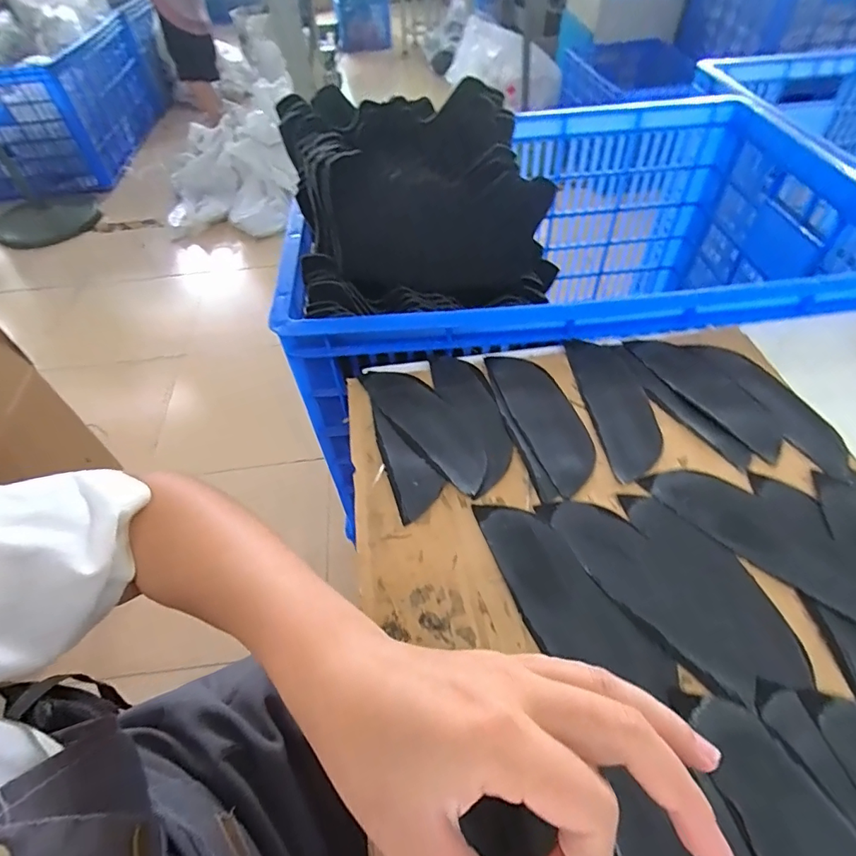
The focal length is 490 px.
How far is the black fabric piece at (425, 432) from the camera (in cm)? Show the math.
Edge pixels: (367, 374), (482, 488)
True span: about 12.9 cm
Span in pixels = sqrt((482 - 367)^2 + (488 - 374)^2) = 162 px
Distance from the camera = focal length * true span / span in pixels = 490 * 12.9 / 162 = 39.0 cm
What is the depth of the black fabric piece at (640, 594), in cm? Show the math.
Edge pixels: (563, 502), (746, 698)
True span: about 16.5 cm
Span in pixels = sqrt((746 - 563)^2 + (698 - 502)^2) = 268 px
Distance from the camera = focal length * true span / span in pixels = 490 * 16.5 / 268 = 30.2 cm
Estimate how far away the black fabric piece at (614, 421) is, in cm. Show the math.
Edge pixels: (576, 342), (634, 482)
True span: about 12.1 cm
Span in pixels = sqrt((634 - 576)^2 + (482 - 342)^2) = 152 px
Distance from the camera = focal length * true span / span in pixels = 490 * 12.1 / 152 = 39.0 cm
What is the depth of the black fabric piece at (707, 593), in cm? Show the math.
Edge pixels: (648, 498), (780, 685)
True span: about 14.0 cm
Span in pixels = sqrt((780 - 648)^2 + (685 - 498)^2) = 229 px
Distance from the camera = focal length * true span / span in pixels = 490 * 14.0 / 229 = 30.0 cm
